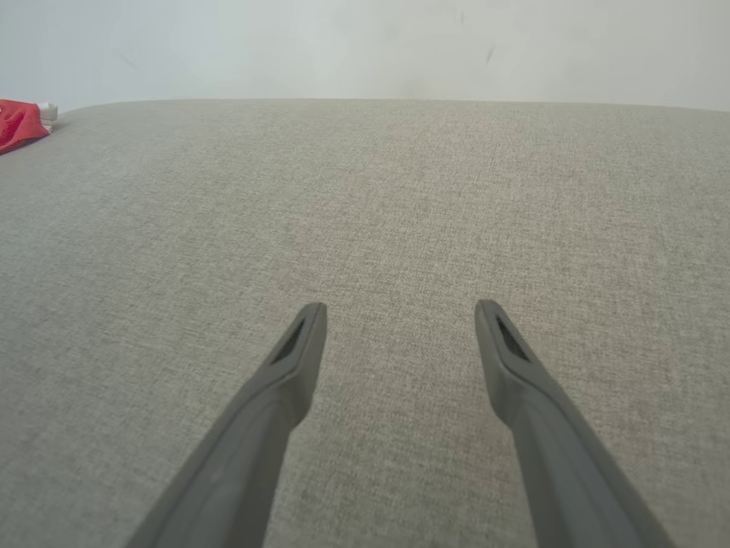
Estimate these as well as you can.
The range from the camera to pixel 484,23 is 17 inches.
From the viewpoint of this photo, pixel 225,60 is 23 inches away.
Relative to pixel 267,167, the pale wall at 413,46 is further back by 9 inches.
